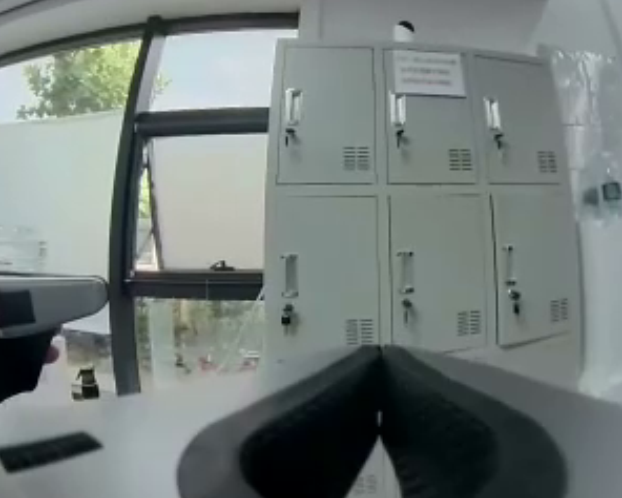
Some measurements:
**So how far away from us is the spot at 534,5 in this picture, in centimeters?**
Roughly 112.7cm.

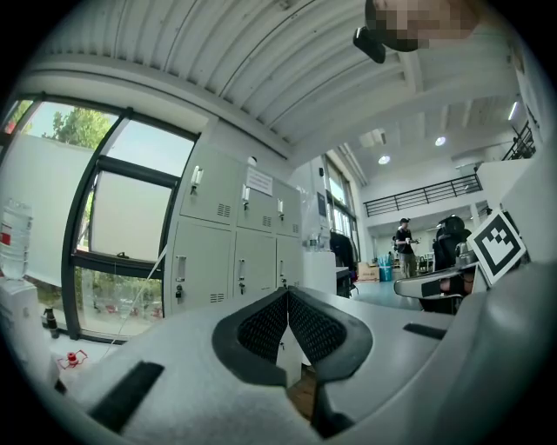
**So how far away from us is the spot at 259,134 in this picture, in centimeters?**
Roughly 143.5cm.

